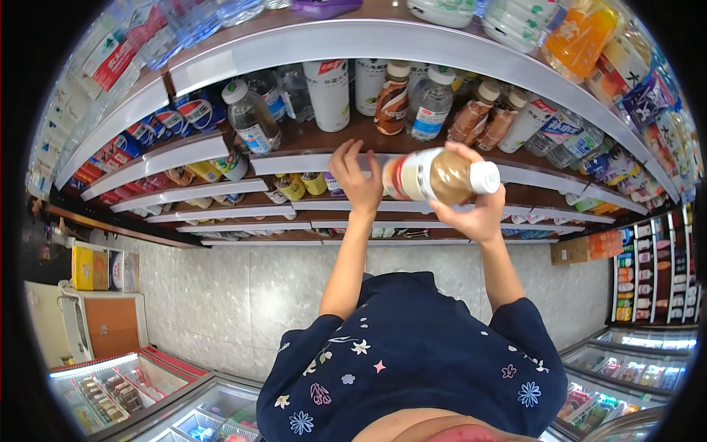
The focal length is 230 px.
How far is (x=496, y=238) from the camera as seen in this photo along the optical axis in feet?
0.873

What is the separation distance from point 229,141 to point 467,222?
0.393 metres

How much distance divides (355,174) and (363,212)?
0.240 ft

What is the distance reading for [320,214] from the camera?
1028 mm

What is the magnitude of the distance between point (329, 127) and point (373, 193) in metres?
0.155

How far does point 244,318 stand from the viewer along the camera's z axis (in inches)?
59.08

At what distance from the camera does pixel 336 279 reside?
16.04 inches

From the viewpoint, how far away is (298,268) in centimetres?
152.7

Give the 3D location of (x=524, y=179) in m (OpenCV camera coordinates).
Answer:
(0.611, -0.218, 0.695)

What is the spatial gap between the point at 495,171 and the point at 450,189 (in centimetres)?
5.3

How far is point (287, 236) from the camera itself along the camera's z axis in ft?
4.715

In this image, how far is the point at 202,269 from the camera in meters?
1.552

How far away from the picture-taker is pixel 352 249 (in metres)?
0.411

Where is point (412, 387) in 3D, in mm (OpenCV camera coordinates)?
(47, 155, 190)

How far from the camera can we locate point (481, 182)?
0.182 meters

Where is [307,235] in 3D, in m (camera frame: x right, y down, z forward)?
(-0.360, -0.003, 1.341)
